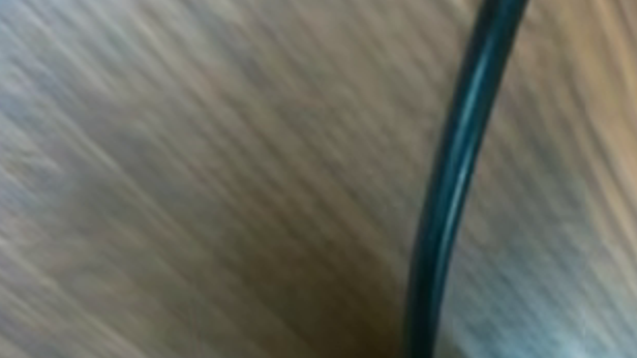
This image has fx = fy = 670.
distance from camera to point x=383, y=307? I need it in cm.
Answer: About 8.8 cm from the camera.
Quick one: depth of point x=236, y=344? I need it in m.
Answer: Looks like 0.087 m.
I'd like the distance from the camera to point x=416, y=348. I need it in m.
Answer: The camera is 0.089 m from point x=416, y=348.
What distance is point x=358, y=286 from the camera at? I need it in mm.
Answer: It's roughly 87 mm from the lens.
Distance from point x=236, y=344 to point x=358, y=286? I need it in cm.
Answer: roughly 1.7 cm
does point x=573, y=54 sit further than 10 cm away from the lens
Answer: nope
